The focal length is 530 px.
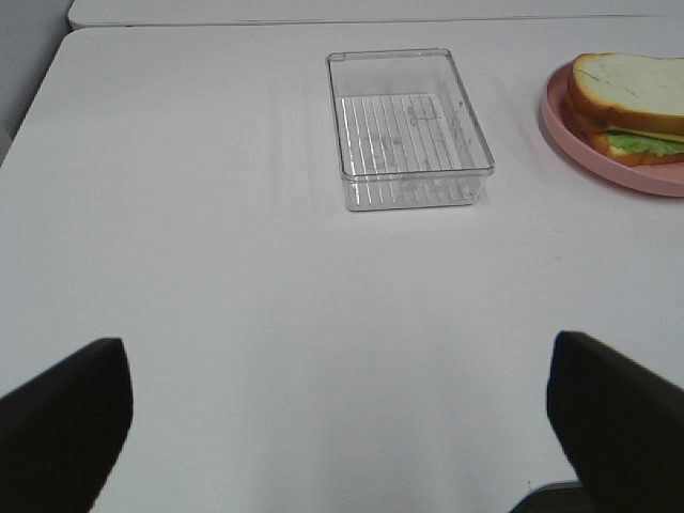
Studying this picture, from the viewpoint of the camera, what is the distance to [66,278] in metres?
0.427

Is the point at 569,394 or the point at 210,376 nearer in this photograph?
the point at 569,394

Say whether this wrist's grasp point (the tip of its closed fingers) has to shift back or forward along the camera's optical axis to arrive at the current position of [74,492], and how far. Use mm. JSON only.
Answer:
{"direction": "back", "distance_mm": 24}

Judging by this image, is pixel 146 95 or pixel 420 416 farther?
pixel 146 95

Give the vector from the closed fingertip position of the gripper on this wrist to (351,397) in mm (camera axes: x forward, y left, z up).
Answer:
(246, -8, -82)

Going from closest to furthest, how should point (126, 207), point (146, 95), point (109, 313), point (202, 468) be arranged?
point (202, 468) → point (109, 313) → point (126, 207) → point (146, 95)

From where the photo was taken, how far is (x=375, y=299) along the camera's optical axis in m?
0.420

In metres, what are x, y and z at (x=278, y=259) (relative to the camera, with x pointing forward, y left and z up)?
(0.445, 0.052, -0.022)

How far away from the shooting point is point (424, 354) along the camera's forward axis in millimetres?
390

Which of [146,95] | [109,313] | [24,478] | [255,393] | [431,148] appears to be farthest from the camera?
[146,95]

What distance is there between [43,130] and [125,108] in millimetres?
83

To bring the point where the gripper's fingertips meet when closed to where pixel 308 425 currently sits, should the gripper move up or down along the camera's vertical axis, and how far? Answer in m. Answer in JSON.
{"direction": "down", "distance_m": 0.097}

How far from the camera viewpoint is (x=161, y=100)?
0.583 metres

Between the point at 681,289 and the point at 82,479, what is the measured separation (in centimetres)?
46.7

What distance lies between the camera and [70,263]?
1.435 ft

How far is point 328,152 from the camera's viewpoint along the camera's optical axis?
0.535m

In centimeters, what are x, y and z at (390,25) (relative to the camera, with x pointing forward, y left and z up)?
(69.6, -6.7, 27.3)

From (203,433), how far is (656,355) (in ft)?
1.082

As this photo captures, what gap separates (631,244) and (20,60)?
648 mm

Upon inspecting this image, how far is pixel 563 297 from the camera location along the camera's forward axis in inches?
16.77

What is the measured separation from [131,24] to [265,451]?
577mm

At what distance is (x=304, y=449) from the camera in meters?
0.343

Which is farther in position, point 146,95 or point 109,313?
point 146,95

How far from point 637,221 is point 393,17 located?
0.408 metres

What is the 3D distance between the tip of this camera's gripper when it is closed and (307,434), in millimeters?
251

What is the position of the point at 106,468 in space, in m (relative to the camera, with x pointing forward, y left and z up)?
(0.109, 0.048, -0.048)

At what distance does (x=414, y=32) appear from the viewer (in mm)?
685
